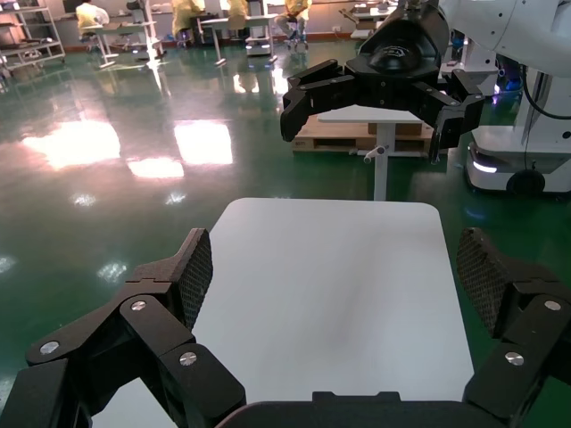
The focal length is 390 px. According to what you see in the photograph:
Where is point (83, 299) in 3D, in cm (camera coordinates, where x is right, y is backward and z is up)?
(-94.9, -185.7, -40.2)

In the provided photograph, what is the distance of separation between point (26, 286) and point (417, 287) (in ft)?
6.41

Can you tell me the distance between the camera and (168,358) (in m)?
0.09

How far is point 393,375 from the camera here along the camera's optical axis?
586mm

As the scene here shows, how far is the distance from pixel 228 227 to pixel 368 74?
65.2cm

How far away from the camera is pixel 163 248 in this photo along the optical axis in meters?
2.14

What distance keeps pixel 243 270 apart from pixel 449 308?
401 mm

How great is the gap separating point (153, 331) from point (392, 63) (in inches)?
10.88

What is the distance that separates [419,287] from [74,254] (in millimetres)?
1972

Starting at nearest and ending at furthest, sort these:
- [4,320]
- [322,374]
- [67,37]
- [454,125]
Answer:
[454,125]
[322,374]
[4,320]
[67,37]

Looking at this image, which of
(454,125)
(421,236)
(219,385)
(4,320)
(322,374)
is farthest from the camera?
(4,320)

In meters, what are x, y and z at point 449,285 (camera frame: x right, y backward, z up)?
(0.323, -0.748, -0.142)

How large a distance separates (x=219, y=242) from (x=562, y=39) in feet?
2.25

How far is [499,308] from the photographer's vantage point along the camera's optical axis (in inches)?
4.68

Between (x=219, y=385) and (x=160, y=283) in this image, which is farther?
(x=160, y=283)

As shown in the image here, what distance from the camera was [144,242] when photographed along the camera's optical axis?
219.2cm

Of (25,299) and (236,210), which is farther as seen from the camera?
(25,299)

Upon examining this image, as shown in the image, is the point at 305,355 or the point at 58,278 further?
the point at 58,278

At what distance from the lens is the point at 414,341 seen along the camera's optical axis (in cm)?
63.9

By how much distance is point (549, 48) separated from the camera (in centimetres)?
46.9

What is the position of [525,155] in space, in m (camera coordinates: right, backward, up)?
(1.240, -1.937, 0.301)

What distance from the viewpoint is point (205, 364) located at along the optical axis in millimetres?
86

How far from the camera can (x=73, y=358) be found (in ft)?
0.31
